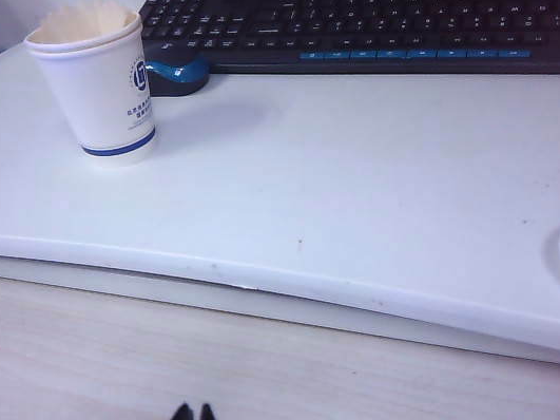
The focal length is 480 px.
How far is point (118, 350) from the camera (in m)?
0.303
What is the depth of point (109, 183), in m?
0.341
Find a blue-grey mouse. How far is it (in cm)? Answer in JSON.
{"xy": [177, 70], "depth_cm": 42.4}
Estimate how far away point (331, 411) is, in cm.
25.6
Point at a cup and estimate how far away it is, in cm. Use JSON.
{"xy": [85, 46], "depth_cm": 28.6}
